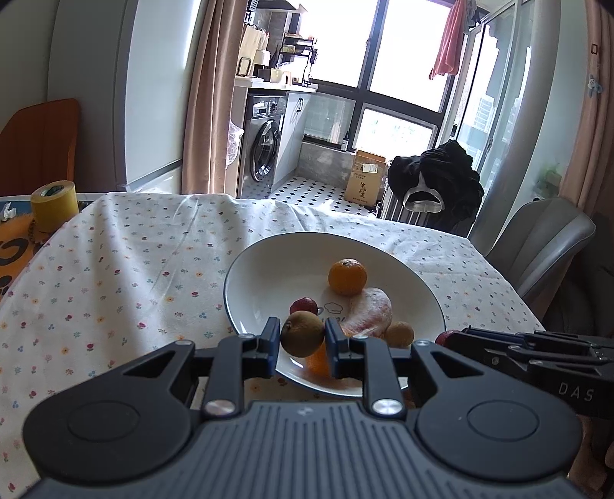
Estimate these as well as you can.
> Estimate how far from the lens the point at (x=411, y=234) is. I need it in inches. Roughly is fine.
19
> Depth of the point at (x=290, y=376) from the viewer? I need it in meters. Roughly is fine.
0.18
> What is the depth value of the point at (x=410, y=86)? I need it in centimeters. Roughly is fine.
219
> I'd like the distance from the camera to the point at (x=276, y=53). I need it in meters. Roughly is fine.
2.21
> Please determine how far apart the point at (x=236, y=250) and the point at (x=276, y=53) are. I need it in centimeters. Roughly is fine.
269
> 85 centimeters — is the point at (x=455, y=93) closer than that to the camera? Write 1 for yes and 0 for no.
0
